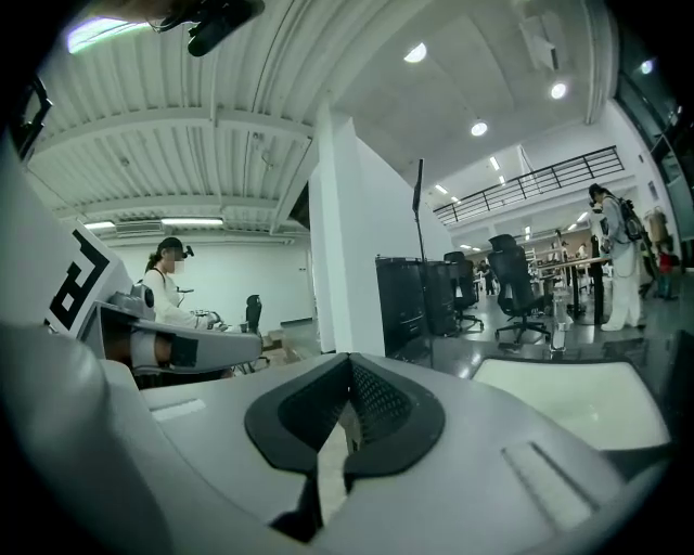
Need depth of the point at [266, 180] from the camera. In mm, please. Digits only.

2140

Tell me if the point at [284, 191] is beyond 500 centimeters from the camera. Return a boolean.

False

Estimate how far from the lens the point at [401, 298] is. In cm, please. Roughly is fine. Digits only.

129

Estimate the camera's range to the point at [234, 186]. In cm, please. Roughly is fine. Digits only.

210

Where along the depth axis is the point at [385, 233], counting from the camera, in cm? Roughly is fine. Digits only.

230

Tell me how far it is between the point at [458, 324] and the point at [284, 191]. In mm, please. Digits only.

3172

